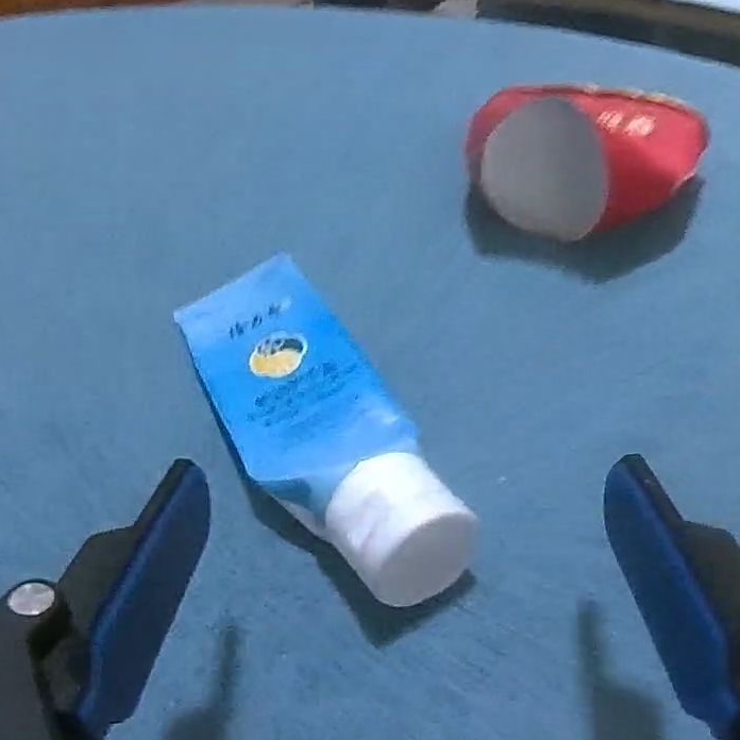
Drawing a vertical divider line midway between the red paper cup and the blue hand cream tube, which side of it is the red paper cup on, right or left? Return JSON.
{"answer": "right"}

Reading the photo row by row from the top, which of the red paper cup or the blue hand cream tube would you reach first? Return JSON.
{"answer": "the red paper cup"}

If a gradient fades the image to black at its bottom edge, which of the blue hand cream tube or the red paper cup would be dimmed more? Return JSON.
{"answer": "the blue hand cream tube"}

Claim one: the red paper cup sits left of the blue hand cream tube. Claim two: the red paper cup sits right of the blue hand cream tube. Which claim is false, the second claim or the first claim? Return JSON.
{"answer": "the first claim"}

